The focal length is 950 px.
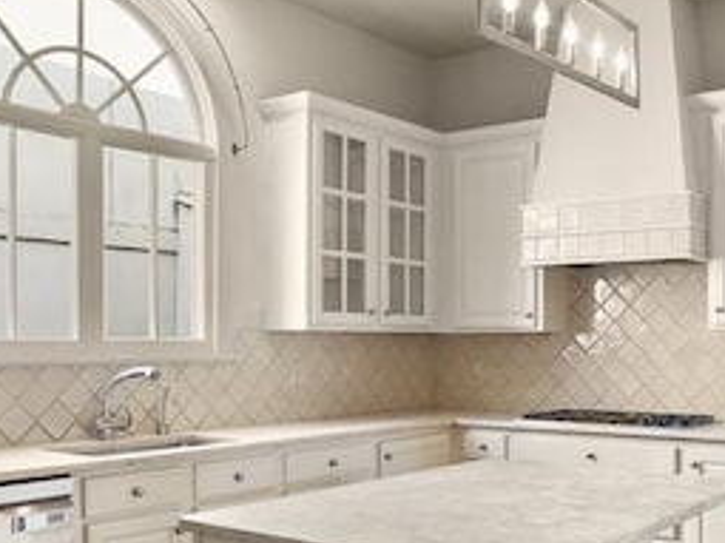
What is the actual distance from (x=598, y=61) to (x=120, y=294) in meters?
2.42

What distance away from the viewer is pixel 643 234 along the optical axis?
4.26 m

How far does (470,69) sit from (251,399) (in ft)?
8.17

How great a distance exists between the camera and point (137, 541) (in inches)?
133

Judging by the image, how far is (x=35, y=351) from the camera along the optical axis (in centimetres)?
378

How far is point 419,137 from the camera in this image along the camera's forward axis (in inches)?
204

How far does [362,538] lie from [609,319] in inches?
132

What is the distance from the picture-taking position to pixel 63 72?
4057 mm

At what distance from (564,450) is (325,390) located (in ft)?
4.35

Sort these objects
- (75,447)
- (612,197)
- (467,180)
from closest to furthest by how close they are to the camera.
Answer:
(75,447) < (612,197) < (467,180)

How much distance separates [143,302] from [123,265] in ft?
0.59

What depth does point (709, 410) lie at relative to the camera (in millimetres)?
4568

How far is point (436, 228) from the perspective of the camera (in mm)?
5309

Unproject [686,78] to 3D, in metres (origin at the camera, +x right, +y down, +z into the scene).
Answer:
(1.54, -0.91, 4.44)

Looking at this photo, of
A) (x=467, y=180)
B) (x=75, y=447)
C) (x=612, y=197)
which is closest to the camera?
(x=75, y=447)

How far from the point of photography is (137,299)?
4221 millimetres

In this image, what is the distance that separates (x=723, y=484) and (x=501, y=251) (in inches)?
103

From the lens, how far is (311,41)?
5.09 meters

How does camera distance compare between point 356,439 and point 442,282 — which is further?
point 442,282

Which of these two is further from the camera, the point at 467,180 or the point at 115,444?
the point at 467,180

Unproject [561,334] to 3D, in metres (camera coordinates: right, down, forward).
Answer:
(1.11, 0.35, 5.17)

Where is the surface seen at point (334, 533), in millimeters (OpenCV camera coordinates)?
(-57, 557, 1996)

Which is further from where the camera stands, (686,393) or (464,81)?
(464,81)
